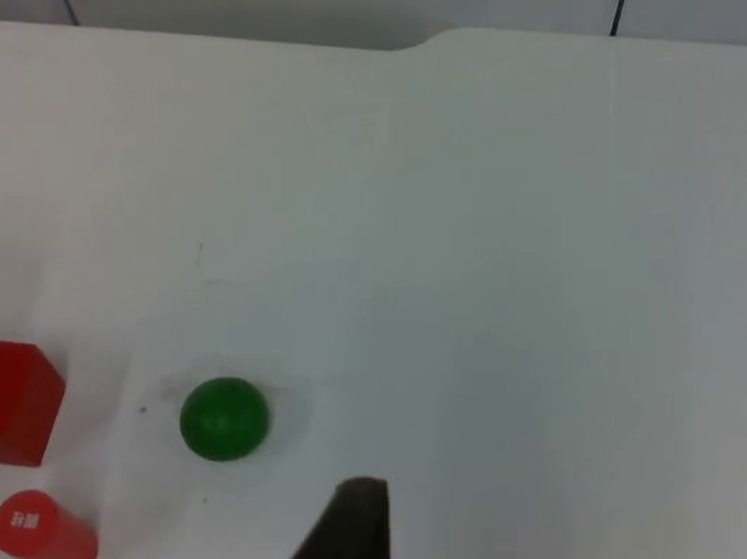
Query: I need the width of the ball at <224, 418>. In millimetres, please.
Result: 46 millimetres
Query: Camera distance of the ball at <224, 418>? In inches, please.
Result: 17.0 inches
